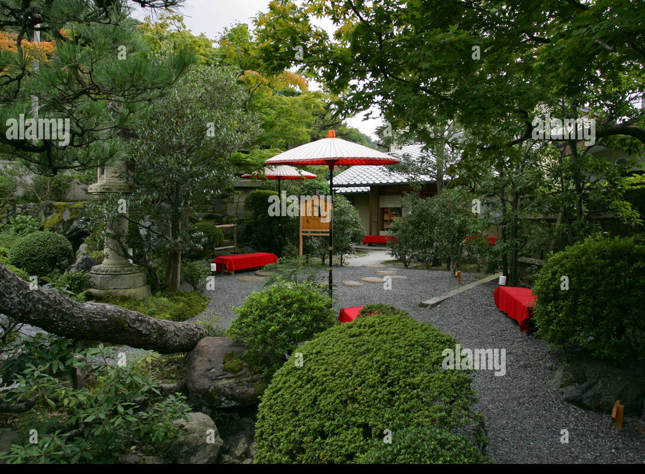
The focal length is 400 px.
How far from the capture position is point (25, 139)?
325 cm

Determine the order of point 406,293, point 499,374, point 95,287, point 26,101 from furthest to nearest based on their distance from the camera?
point 406,293 > point 95,287 > point 499,374 > point 26,101

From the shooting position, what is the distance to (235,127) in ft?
27.2

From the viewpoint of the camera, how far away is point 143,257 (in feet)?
26.0

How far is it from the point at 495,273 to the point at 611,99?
16.9 feet

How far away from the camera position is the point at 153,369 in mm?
4758

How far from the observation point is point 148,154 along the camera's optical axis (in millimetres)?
6919

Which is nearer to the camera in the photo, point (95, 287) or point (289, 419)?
point (289, 419)

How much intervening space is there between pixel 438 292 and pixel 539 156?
3.27 m

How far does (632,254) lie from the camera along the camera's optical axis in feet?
13.1

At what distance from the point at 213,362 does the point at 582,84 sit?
4610 mm

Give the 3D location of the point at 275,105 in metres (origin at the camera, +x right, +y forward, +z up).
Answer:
(-1.42, 11.94, 3.96)

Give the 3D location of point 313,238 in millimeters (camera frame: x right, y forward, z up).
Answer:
(-319, 12628, -35)

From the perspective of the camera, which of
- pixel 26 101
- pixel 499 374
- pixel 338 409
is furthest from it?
pixel 499 374

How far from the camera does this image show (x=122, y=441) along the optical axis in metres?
3.06

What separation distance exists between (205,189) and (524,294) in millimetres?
5729

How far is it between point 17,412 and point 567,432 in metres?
4.49

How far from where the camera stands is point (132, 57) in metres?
3.03

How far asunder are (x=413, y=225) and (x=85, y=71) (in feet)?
32.8

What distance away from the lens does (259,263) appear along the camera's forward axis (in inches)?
450

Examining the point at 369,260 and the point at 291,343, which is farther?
the point at 369,260

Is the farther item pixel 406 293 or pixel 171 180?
pixel 406 293

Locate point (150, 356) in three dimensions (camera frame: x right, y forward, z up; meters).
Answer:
(-1.56, 3.54, -1.08)
